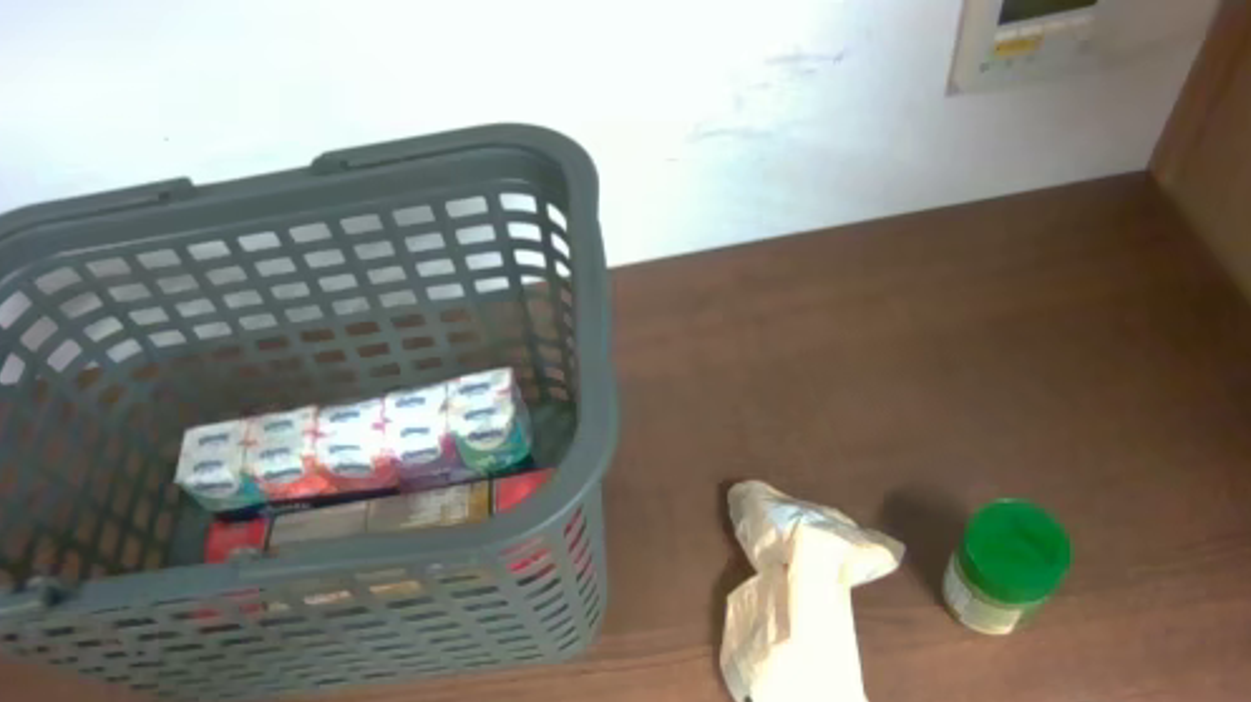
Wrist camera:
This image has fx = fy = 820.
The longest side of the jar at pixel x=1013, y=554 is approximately 0.10m.
